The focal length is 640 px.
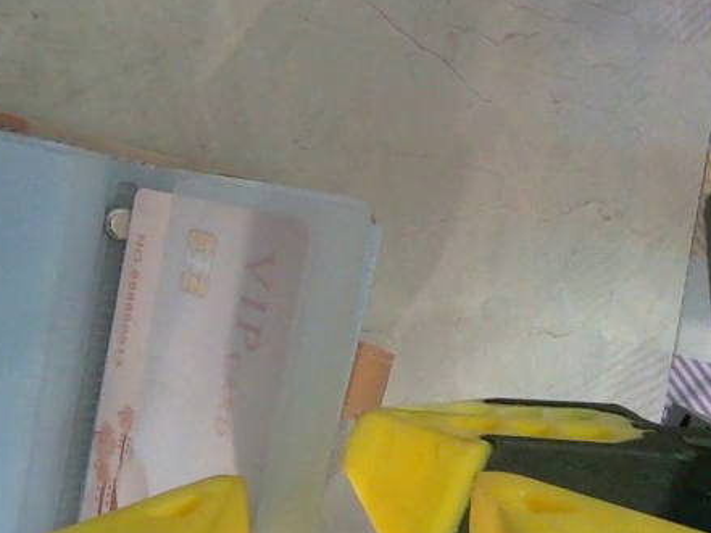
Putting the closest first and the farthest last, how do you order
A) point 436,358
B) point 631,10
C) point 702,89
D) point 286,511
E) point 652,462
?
1. point 286,511
2. point 652,462
3. point 436,358
4. point 631,10
5. point 702,89

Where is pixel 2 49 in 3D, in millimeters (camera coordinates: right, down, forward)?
(-62, -38, 111)

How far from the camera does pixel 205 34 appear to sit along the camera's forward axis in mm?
140

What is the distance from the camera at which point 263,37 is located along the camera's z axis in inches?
6.00

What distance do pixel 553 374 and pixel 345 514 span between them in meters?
0.15

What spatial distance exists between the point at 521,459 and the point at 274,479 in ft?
0.17

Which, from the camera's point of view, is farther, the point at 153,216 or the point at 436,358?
the point at 436,358

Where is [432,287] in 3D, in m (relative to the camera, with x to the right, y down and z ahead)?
(0.027, 0.007, 0.226)

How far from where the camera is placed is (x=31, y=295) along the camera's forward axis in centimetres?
11.2

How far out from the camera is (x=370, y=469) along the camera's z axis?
141mm

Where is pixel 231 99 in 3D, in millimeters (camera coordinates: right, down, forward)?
(-29, -39, 149)

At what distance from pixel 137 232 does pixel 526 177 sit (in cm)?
18.4

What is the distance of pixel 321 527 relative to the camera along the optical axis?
0.20 meters

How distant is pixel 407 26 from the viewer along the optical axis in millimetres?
191

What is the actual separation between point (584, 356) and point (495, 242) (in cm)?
13.6

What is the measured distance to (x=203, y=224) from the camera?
0.11m

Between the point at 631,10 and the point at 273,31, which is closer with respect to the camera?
the point at 273,31

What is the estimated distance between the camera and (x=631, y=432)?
0.439 ft

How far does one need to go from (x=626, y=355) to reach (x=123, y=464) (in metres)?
0.36

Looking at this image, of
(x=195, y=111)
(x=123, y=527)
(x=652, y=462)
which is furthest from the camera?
(x=195, y=111)

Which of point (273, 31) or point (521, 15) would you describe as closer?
point (273, 31)

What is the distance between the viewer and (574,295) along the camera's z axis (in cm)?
32.4

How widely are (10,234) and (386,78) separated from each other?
0.383ft
